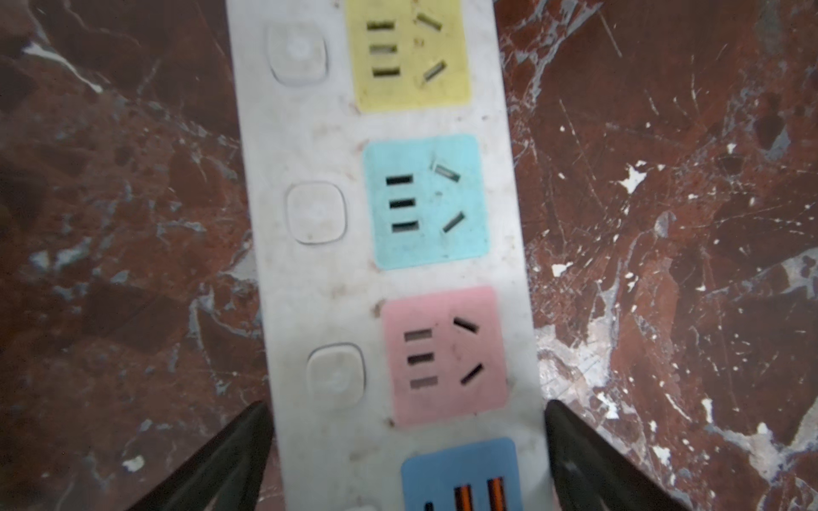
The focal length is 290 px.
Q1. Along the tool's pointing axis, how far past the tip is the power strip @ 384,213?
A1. 1.7 centimetres

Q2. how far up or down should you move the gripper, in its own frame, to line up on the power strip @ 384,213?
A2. up 6.0 centimetres

